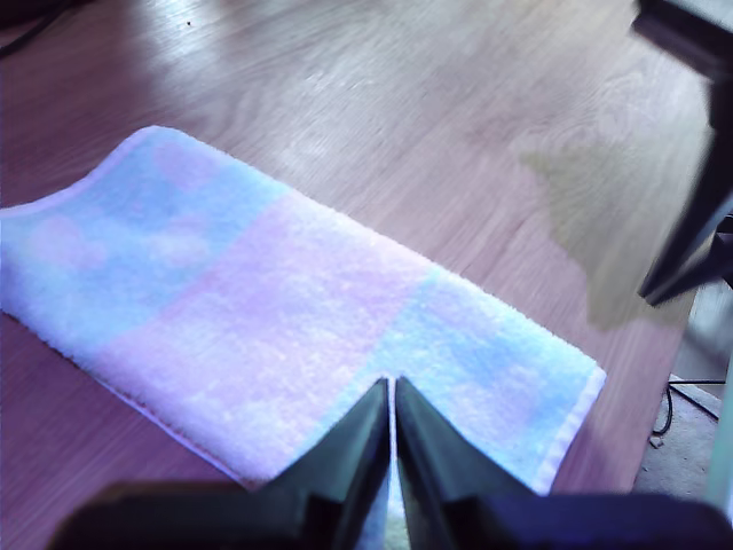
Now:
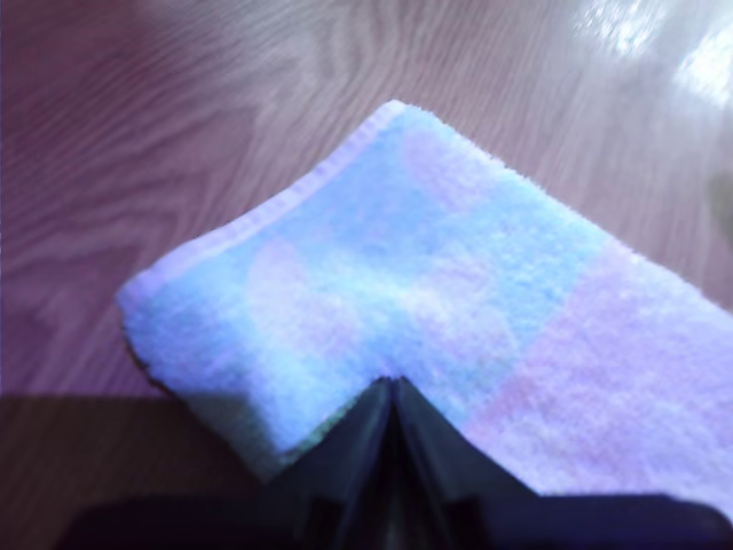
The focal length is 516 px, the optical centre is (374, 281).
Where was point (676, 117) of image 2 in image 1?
[478, 169]
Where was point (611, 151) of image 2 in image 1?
[412, 190]
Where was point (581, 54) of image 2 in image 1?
[420, 126]
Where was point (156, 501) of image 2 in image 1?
on the gripper
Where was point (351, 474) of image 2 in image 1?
on the gripper
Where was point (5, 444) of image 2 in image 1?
out of view
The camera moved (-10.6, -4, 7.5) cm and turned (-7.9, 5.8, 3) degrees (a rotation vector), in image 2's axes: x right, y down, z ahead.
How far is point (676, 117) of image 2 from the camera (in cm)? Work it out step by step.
In image 1: (478, 169)
Lens distortion: small
Without the rotation = (478, 169) rotated by (7.9, -5.8, -3) degrees = (420, 90)
Disparity in x = 420 - 676 = -256 px
Pixels from centre = 420 - 374 = 46 px
Depth = (focal length * move right - pixels from centre * move ahead) / disparity = (516 * (-10.6) - 46 * 7.5) / (-256) = (-5469.6 - 345) / (-256) = -5814.6 / (-256) = 22.7 cm
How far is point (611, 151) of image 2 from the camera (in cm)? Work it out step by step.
In image 1: (412, 190)
Lens distortion: small
Without the rotation = (412, 190) rotated by (7.9, -5.8, -3) degrees = (353, 114)
Disparity in x = 353 - 611 = -258 px
Pixels from centre = 353 - 374 = -21 px
Depth = (focal length * move right - pixels from centre * move ahead) / disparity = (516 * (-10.6) - (-21) * 7.5) / (-258) = (-5469.6 - (-157.5)) / (-258) = -5312.1 / (-258) = 20.6 cm
